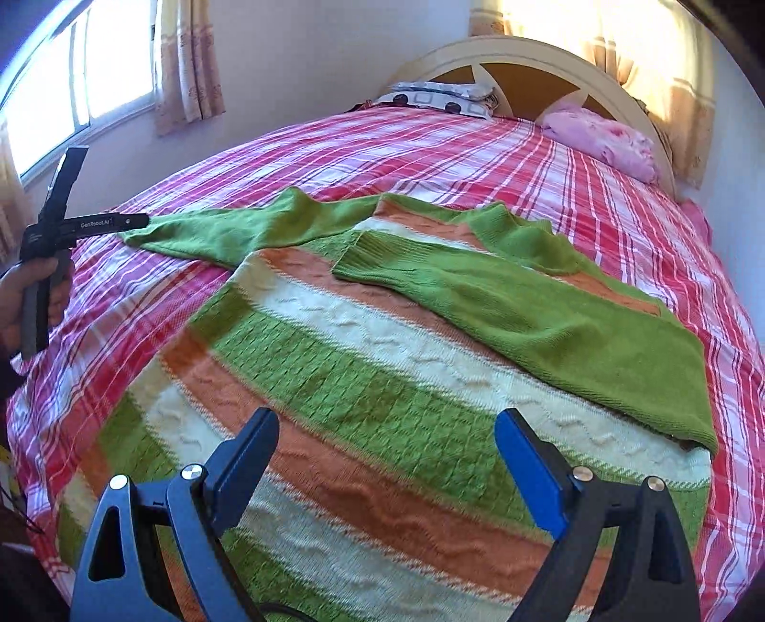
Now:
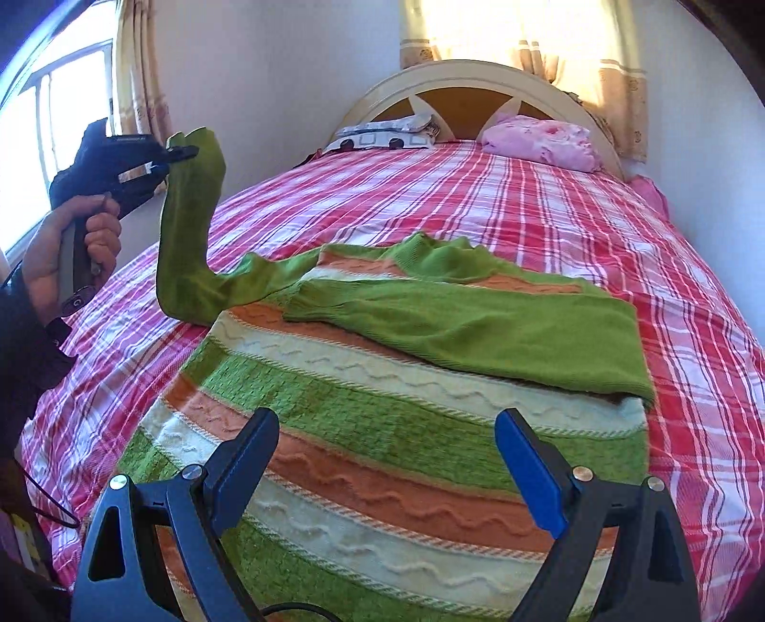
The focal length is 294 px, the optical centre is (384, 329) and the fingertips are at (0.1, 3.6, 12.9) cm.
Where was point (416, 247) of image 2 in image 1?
[498, 218]
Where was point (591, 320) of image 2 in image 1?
[673, 352]
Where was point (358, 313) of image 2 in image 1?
[438, 287]
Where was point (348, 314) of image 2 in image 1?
[424, 284]
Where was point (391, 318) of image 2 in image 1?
[478, 302]
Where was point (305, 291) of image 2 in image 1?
[363, 243]
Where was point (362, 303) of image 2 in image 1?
[441, 274]
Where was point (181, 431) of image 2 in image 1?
[181, 411]
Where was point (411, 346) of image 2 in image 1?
[505, 344]
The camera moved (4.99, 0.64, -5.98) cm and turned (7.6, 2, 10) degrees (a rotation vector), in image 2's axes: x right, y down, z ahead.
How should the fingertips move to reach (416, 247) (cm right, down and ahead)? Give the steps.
Same point in image 1: (498, 218)
Lens distortion: too large to triangulate
Depth: about 34.5 cm
Right of the camera: about 3.9 cm
Down from the camera: about -9.9 cm
Offset = (right, down, depth) - fingertips = (3.9, -9.9, 34.5) - (0.1, 3.6, 12.9) = (3.8, -13.5, 21.6) cm
Between the fingers? no
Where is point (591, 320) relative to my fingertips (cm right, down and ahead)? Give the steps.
Same point in image 1: (673, 352)
Lens distortion: too large to triangulate
Depth: about 22.6 cm
Right of the camera: about 19.5 cm
Down from the camera: about -0.9 cm
Offset = (right, down, depth) - fingertips = (19.5, -0.9, 22.6) - (0.1, 3.6, 12.9) = (19.4, -4.5, 9.7) cm
Between the fingers? no
